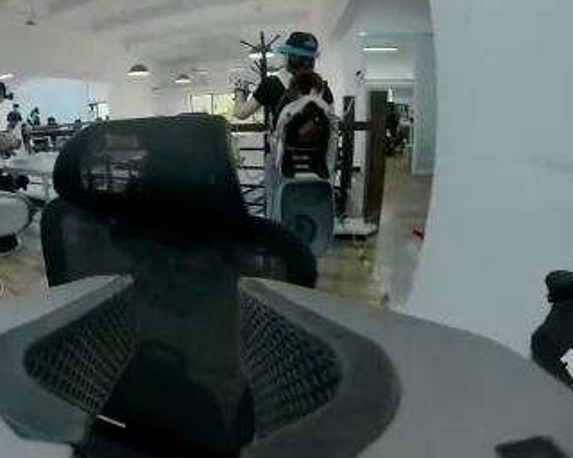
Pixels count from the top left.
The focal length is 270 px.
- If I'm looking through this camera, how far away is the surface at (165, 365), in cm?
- about 46.3 centimetres
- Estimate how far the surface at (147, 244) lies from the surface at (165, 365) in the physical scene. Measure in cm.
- about 23.0 centimetres
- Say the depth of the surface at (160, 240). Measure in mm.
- about 424 millimetres
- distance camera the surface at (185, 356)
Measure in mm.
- about 458 millimetres
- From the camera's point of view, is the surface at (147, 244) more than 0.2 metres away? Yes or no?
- yes
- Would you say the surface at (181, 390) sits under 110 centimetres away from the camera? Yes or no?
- yes
